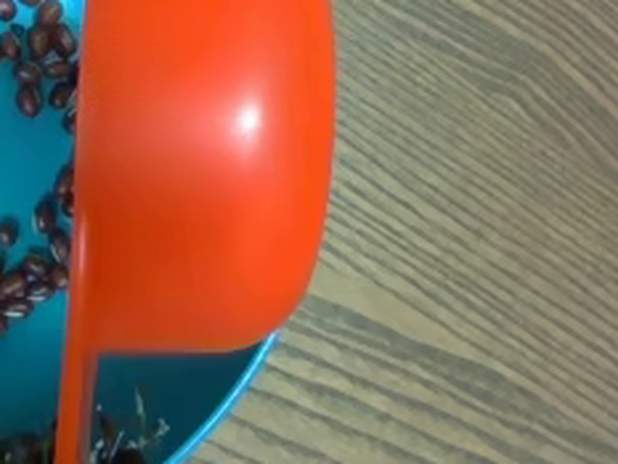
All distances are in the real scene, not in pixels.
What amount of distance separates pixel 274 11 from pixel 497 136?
228 mm

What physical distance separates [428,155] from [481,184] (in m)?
0.02

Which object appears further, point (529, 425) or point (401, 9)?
point (529, 425)

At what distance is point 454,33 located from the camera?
30.1 centimetres

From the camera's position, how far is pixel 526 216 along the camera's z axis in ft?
1.03

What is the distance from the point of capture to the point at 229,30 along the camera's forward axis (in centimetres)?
8.7

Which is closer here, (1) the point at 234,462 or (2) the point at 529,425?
(1) the point at 234,462

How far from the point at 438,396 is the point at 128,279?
22.8cm

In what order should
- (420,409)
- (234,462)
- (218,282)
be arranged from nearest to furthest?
1. (218,282)
2. (234,462)
3. (420,409)

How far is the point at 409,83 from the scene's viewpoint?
0.967ft

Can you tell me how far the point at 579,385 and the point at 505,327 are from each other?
35 millimetres

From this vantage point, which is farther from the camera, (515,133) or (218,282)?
(515,133)

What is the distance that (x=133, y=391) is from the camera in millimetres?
173

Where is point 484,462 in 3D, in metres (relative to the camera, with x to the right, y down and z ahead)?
(0.054, 0.075, 0.310)

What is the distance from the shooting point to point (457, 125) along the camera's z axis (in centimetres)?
30.3

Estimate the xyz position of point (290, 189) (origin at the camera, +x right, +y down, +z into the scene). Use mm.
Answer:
(-2, -4, 91)

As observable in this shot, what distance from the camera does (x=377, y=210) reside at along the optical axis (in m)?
0.29

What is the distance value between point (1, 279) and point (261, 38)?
135mm

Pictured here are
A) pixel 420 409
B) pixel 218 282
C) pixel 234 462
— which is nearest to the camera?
pixel 218 282

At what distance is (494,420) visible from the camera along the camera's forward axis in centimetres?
31.1

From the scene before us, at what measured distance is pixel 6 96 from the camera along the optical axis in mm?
202

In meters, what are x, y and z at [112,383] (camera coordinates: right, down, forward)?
(-0.040, 0.031, 0.177)
